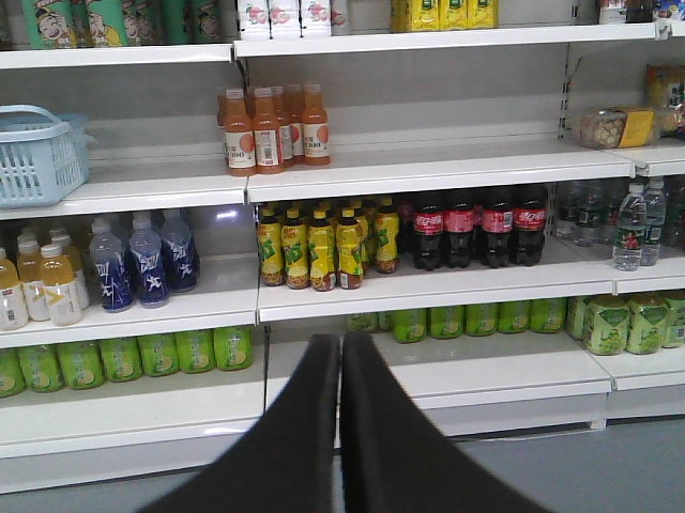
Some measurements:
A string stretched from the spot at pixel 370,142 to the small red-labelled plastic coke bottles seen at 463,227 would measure 0.4 m.
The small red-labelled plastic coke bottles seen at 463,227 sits 1.4 m from the camera.
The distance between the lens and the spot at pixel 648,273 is 1.4 m.
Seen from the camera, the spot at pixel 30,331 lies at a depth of 1.2 m.
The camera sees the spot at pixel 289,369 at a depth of 1.5 m.
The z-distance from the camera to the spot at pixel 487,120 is 1.5 m.
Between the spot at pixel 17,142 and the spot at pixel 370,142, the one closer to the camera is the spot at pixel 17,142.
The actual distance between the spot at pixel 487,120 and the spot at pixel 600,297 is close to 0.6 m.
